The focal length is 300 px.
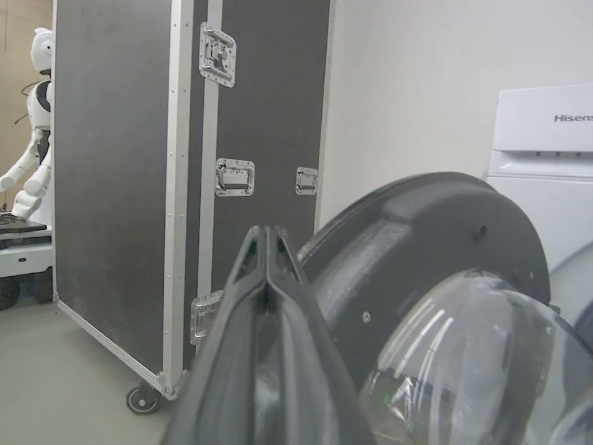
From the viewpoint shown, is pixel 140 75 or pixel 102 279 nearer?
pixel 140 75

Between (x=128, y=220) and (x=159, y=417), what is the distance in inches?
23.06

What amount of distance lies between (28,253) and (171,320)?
115.1 centimetres

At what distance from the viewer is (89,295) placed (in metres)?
0.983

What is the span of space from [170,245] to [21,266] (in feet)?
3.945

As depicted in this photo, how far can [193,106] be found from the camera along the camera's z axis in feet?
2.233

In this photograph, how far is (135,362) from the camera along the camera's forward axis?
840mm

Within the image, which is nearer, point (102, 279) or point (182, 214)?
point (182, 214)

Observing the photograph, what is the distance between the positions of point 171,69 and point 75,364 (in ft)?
3.603

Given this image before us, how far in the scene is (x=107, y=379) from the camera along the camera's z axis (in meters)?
0.991

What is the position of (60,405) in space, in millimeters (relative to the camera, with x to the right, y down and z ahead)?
(-724, 568, 855)

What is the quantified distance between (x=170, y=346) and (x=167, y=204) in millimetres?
363

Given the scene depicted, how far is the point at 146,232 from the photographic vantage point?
29.69 inches

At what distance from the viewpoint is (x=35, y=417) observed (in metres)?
0.800

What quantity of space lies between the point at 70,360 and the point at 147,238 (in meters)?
0.736

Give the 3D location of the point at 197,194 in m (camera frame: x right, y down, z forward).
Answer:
(-0.248, -0.068, 0.735)

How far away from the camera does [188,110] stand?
67.1 centimetres

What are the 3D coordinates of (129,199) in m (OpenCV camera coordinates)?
(-0.455, -0.062, 0.783)

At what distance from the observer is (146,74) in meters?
0.694

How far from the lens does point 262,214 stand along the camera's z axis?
96.4 cm
